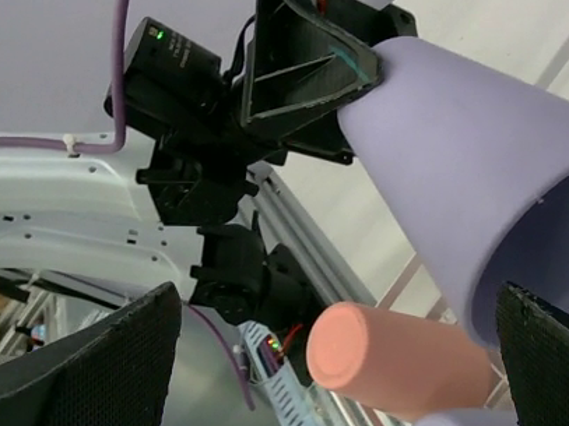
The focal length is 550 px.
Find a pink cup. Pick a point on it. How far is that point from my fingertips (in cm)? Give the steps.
Where the fingertips would meet: pixel (335, 295), depth ≈ 14.9 cm
Pink cup: pixel (408, 368), depth ≈ 37.3 cm
Forward = object depth - fingertip depth = 37.3 - 14.9 = 22.4 cm
Right of the fingertips ≈ 4.7 cm
Down from the fingertips ≈ 8.1 cm
Distance = √(forward² + right² + down²) = √(22.4² + 4.7² + 8.1²) = 24.3 cm
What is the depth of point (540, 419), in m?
0.115
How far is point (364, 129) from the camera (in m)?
0.226
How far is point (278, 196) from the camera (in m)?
0.780
